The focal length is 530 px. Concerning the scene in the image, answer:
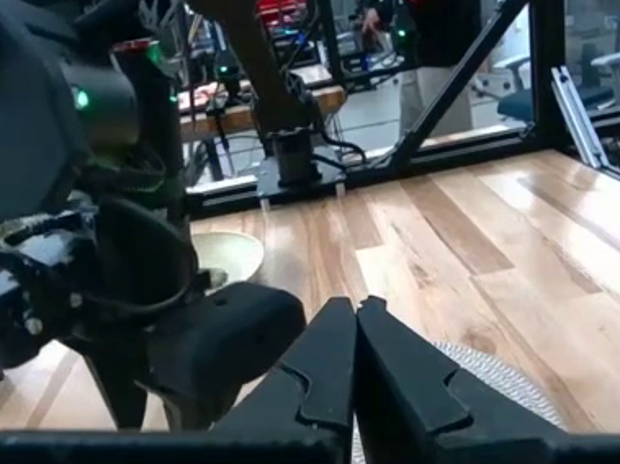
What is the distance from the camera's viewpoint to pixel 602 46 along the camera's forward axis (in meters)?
2.67

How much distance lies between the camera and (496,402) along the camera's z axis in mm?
65

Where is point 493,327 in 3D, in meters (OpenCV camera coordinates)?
(0.139, 0.073, 0.400)

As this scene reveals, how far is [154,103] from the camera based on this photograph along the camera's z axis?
25.0 cm

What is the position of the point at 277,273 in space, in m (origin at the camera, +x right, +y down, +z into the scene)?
(-0.035, 0.045, 0.570)

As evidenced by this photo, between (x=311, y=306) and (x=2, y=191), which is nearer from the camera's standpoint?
(x=2, y=191)

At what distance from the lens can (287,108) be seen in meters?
0.70

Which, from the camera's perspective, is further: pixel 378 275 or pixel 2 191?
pixel 378 275

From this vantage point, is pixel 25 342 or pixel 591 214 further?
pixel 591 214

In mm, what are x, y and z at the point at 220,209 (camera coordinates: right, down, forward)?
(-137, -33, 808)

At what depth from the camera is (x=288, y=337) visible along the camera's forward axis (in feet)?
0.77

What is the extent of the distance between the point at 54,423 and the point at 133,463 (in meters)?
0.42

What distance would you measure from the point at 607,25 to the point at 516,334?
285.7 centimetres

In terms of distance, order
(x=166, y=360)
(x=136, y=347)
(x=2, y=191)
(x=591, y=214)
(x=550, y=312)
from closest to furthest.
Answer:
1. (x=2, y=191)
2. (x=166, y=360)
3. (x=136, y=347)
4. (x=550, y=312)
5. (x=591, y=214)

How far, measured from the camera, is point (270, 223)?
2.382ft

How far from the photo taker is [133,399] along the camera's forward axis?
0.31 m

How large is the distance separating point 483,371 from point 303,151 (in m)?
0.48

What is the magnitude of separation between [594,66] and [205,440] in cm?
289.9

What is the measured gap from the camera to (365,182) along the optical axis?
798 mm

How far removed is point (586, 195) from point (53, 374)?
58.8 cm

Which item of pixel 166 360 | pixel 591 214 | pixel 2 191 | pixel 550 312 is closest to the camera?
pixel 2 191

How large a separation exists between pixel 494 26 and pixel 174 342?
701 millimetres

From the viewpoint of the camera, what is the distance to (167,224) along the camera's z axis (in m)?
0.25
